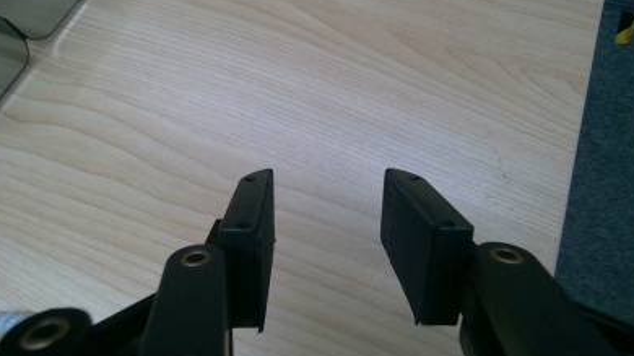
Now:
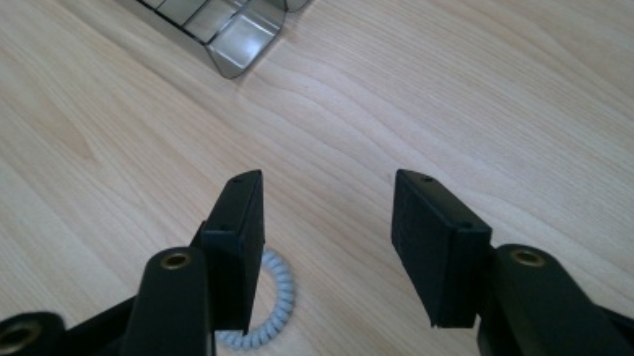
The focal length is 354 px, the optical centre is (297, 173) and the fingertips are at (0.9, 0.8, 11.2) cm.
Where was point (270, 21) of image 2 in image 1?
[14, 53]
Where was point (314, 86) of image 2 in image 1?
[71, 113]
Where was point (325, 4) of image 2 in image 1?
[80, 25]
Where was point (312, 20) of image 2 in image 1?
[68, 44]
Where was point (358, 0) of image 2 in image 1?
[115, 15]
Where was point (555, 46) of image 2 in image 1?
[312, 21]
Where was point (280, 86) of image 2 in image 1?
[33, 121]
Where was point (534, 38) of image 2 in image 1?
[291, 17]
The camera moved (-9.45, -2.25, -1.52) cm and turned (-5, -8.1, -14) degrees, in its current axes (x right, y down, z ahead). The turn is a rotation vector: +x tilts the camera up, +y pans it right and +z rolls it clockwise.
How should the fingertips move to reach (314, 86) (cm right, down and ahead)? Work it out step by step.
Same point in image 1: (71, 113)
Lens distortion: small
Without the rotation = (71, 113) rotated by (5, 8.1, 14) degrees = (154, 42)
Parallax in x = 154 - 314 = -160 px
Pixels from centre = 154 - 297 = -143 px
Depth = (focal length * move right - pixels from centre * move ahead) / parallax = (354 * (-9.45) - (-143) * (-1.52)) / (-160) = (-3345.3 - 217.36) / (-160) = -3562.66 / (-160) = 22.3 cm
Right of the camera = (x - centre x) * depth / focal length = (314 - 297) * 22.3 / 354 = 1.1 cm
Down from the camera = (y - centre y) * depth / focal length = (86 - 173) * 22.3 / 354 = -5.5 cm
From the fingertips = (right, down, depth) - fingertips = (1.1, -5.5, 22.3) - (0.9, 0.8, 11.2) = (0.2, -6.3, 11.1) cm
Would closing now pinch that exact spot? no
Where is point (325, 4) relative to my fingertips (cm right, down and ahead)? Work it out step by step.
Same point in image 1: (80, 25)
Lens distortion: small
Without the rotation = (80, 25) rotated by (5, 8.1, 14) degrees = (179, -43)
Parallax in x = 179 - 325 = -146 px
Pixels from centre = 179 - 297 = -118 px
Depth = (focal length * move right - pixels from centre * move ahead) / parallax = (354 * (-9.45) - (-118) * (-1.52)) / (-146) = (-3345.3 - 179.36) / (-146) = -3524.66 / (-146) = 24.1 cm
Right of the camera: about 2.0 cm
Down from the camera: about -11.7 cm
From the fingertips = (right, down, depth) - fingertips = (2.0, -11.7, 24.1) - (0.9, 0.8, 11.2) = (1.1, -12.5, 12.9) cm
Would closing now pinch that exact spot? no
